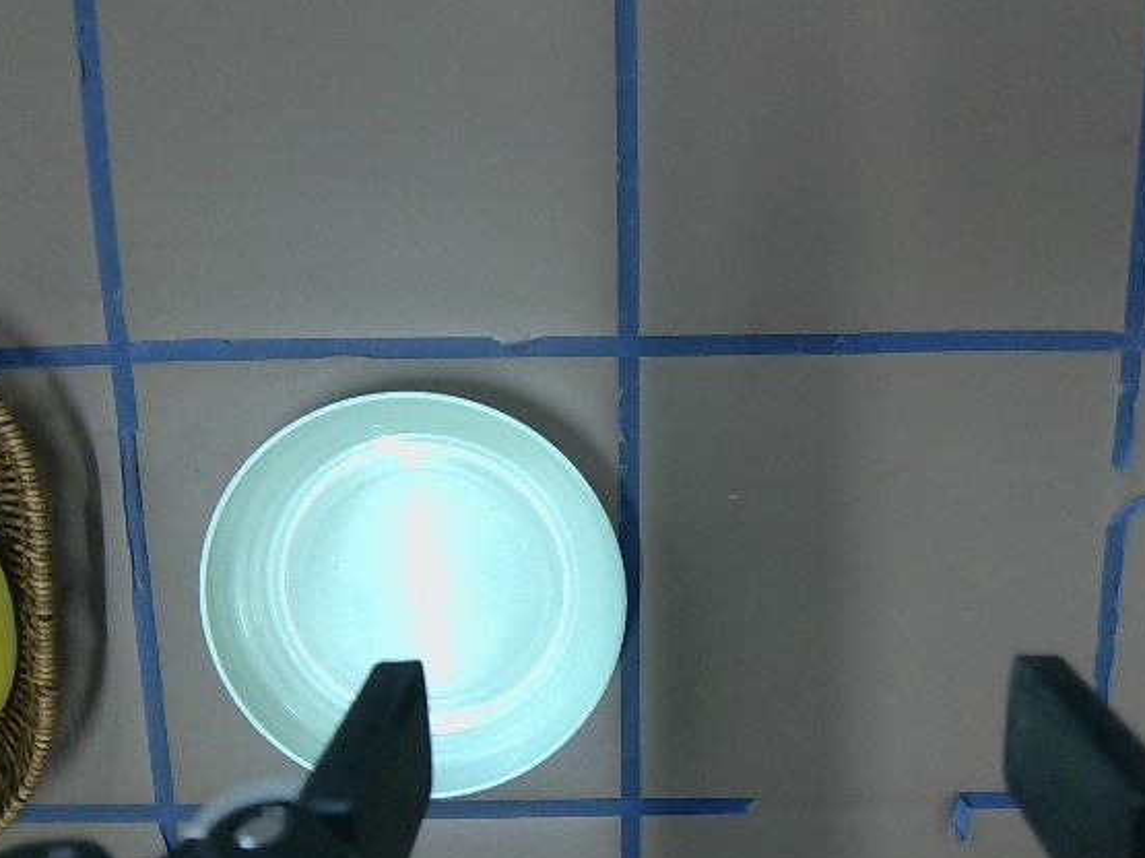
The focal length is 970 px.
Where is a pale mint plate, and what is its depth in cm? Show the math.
Location: (403, 526)
Edge pixels: (205, 542), (621, 636)
Span in the image = sqrt((621 - 205)^2 + (636 - 542)^2) = 426 px
Actual span ≈ 19.8 cm
Depth = focal length * actual span / span in the image = 970 * 19.8 / 426 = 45.1 cm
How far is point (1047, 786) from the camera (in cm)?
13.2
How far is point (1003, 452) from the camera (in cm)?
46.5
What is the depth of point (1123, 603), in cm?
48.0
